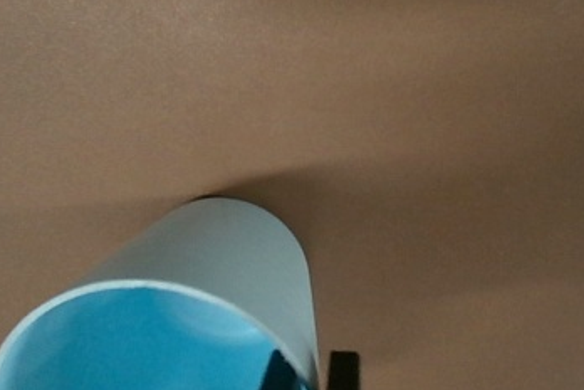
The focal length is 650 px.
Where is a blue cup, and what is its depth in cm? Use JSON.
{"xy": [153, 352], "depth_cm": 20.5}
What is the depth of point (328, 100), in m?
0.207
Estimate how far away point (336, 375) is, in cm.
14.6
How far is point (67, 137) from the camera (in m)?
0.212
